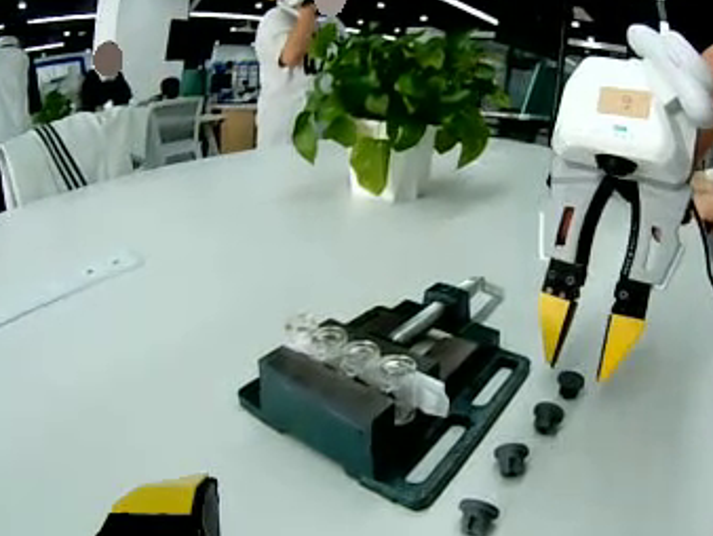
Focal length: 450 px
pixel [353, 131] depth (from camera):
678mm
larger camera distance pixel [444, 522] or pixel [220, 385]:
pixel [220, 385]
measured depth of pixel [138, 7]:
4614mm
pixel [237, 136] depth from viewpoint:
4387mm
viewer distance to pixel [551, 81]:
1709mm
